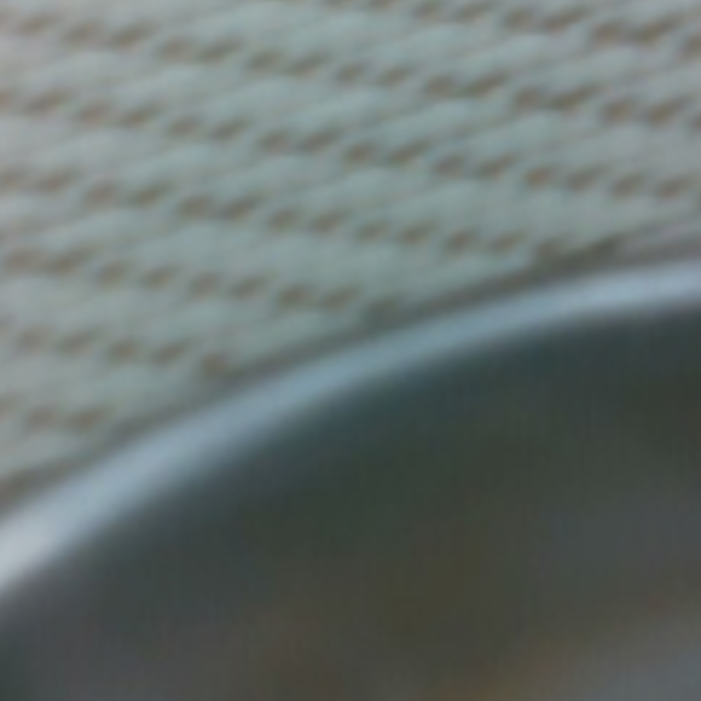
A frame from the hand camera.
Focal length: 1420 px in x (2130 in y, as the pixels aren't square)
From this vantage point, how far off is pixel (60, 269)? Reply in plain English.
Its depth is about 7.3 cm.
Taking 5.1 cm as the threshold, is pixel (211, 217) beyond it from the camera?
yes
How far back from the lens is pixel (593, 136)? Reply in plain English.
It's roughly 7.4 cm from the lens.
